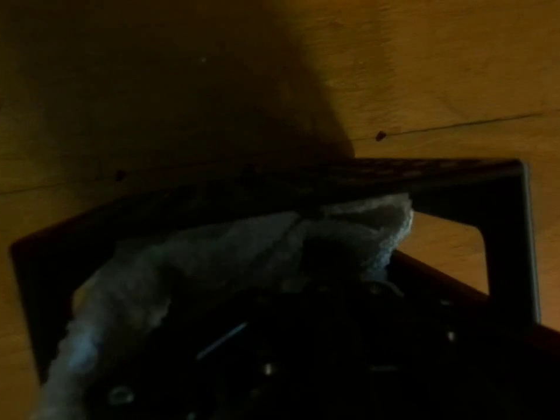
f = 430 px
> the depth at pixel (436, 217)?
260 mm
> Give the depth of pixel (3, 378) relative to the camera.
231 mm
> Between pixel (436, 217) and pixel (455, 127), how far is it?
53 mm
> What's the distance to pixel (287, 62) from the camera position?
235 mm
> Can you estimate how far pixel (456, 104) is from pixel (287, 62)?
100 mm
